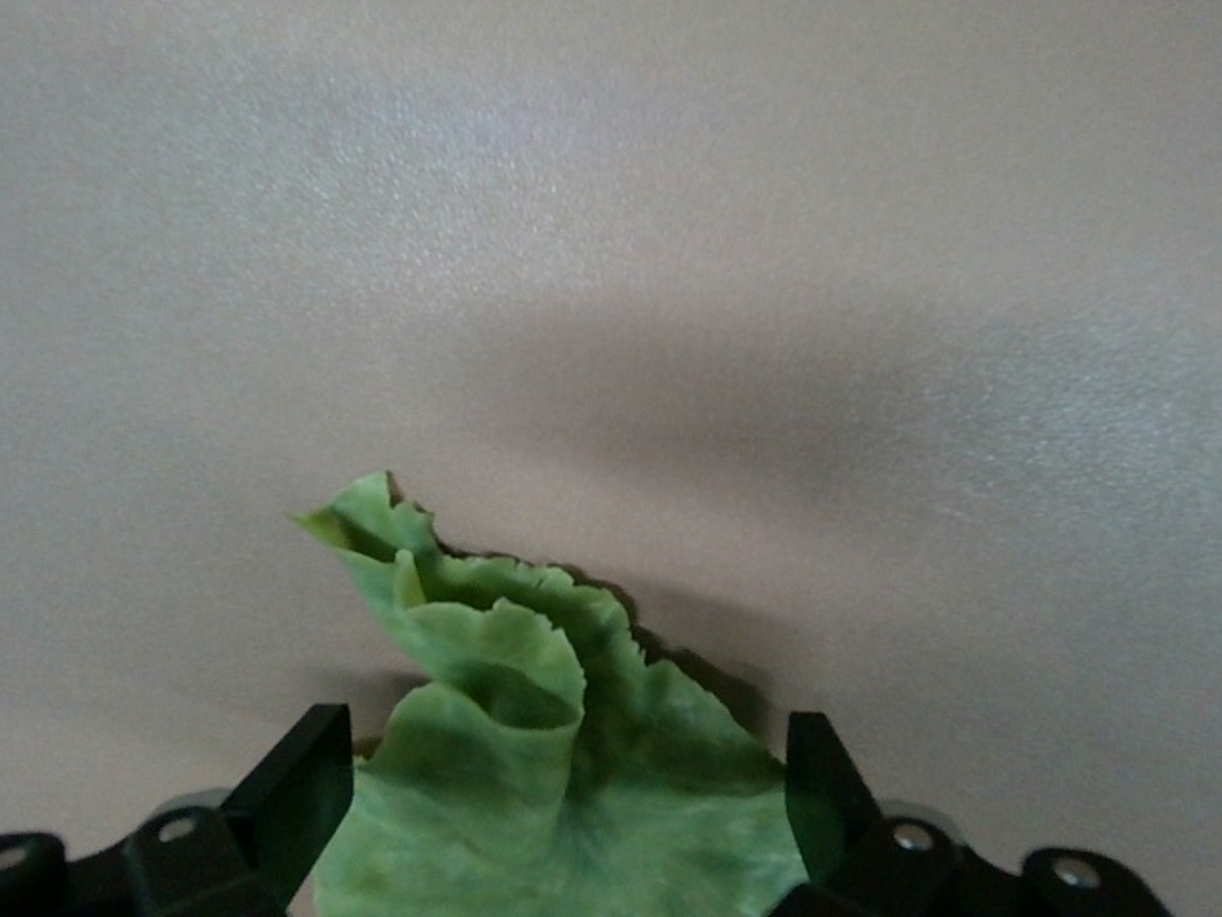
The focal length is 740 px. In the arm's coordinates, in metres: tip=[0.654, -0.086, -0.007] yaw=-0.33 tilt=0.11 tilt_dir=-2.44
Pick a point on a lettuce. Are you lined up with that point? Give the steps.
Lettuce: at (552, 763)
Spot straight below the gripper: (570, 746)
Gap right in the picture ≈ -0.001 m
Gap up in the picture ≈ 0.010 m (measured parallel to the ground, though from here the point appears below the landing spot)
Picture right, in the arm's axes = (cos(yaw), sin(yaw)) = (cos(-0.33), sin(-0.33)) = (0.946, -0.324)
Picture up, in the arm's axes = (-sin(yaw), cos(yaw)) = (0.324, 0.946)
Move = gap right · picture right + gap up · picture up = -0.001 · (0.946, -0.324) + 0.010 · (0.324, 0.946) = (0.002, 0.010) m
New position = tip + move = (0.654, -0.086) + (0.002, 0.010) = (0.656, -0.076) m
Distance to move = √(0.002² + 0.010²) = 0.010 m
Lined up (within 0.02 m)? 0.010 < 0.02, so yes
